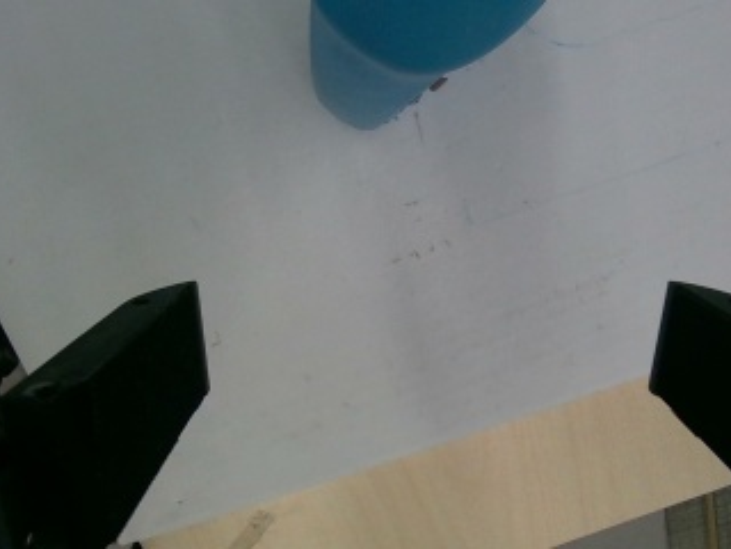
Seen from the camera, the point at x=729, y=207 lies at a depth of 27.3 cm.
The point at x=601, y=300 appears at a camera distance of 28.0 cm.
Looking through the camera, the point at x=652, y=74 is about 25.4 cm away.
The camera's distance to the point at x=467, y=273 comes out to 27.1 cm.
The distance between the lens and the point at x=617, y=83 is 25.4 cm.
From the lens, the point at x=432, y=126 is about 25.2 cm away.
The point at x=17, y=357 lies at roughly 26.6 cm from the camera.
